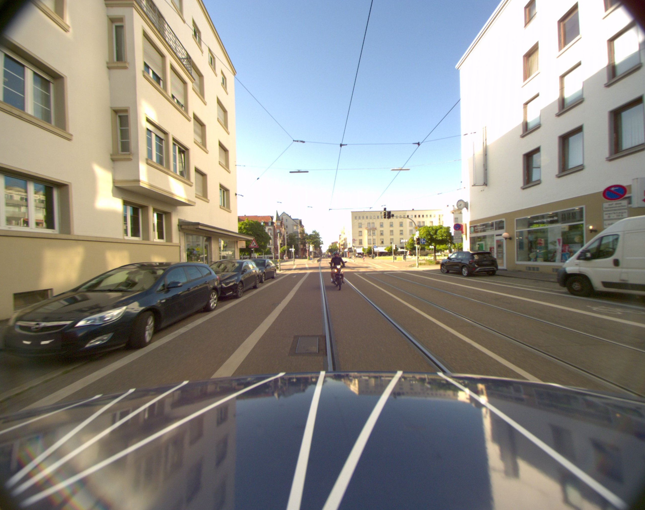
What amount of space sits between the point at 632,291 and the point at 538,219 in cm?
1101

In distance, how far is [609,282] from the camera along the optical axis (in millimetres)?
6562

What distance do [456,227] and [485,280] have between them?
7.26 meters

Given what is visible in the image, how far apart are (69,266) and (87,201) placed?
216cm

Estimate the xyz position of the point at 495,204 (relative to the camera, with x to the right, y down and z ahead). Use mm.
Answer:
(12492, -3653, 16452)

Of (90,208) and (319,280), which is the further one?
(319,280)

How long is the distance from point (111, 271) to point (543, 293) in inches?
632

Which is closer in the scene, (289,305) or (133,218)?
(289,305)

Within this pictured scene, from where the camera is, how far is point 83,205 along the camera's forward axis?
7300mm

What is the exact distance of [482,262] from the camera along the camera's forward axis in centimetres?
1335

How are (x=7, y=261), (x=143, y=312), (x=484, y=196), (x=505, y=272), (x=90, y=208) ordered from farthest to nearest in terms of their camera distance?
(x=484, y=196)
(x=505, y=272)
(x=90, y=208)
(x=7, y=261)
(x=143, y=312)

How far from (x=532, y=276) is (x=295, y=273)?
16805 mm

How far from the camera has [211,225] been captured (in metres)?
15.4

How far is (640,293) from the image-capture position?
19.4 feet

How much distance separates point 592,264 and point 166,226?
1669 centimetres

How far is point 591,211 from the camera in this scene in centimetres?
1049

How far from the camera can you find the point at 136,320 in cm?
391

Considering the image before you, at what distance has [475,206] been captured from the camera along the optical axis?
61.0ft

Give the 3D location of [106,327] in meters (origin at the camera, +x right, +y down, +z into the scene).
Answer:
(-3.29, 1.10, 3.49)

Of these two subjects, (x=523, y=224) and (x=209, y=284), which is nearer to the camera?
(x=209, y=284)

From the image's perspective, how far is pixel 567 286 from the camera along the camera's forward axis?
308 inches

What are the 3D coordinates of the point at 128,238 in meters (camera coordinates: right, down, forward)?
(-7.88, -0.67, 9.31)

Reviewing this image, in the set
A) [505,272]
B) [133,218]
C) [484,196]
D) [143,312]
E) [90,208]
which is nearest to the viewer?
[143,312]
